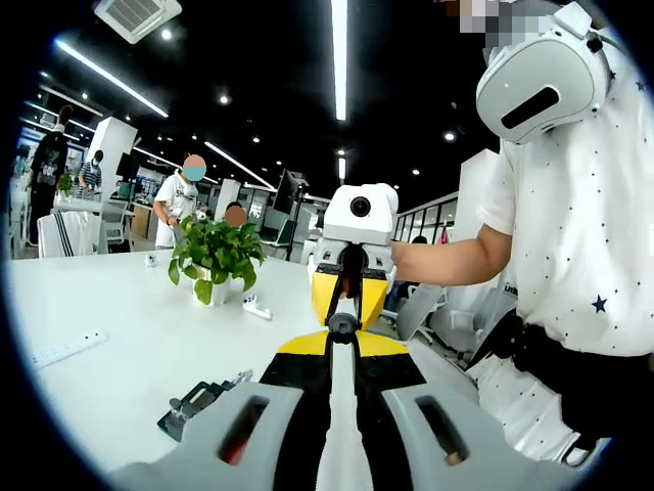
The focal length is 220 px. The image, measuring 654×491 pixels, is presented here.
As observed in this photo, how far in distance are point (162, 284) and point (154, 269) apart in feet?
0.547

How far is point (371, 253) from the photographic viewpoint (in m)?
0.237

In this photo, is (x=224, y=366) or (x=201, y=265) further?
(x=201, y=265)

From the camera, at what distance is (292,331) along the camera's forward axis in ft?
1.954

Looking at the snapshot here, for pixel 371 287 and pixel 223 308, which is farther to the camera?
pixel 223 308

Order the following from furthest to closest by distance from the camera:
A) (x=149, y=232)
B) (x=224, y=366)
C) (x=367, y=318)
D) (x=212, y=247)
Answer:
(x=149, y=232)
(x=212, y=247)
(x=224, y=366)
(x=367, y=318)

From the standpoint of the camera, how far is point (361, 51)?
1.623m

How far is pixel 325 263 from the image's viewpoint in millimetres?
225

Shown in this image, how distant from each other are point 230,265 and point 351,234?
47.1 cm

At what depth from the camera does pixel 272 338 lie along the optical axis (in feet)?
1.728

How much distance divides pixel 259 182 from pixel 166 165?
281.2 cm

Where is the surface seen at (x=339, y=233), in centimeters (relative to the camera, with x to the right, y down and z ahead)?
(1.2, -0.1, 25.3)

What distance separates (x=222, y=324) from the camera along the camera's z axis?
0.510 m

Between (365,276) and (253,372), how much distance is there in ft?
1.146

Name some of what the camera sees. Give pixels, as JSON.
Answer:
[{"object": "vise", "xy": [198, 405]}, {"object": "stopper", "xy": [341, 324]}]

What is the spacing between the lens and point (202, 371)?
0.301 metres

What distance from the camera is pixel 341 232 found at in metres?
0.253

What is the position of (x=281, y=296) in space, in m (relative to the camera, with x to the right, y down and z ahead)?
(-0.211, 0.272, 0.898)
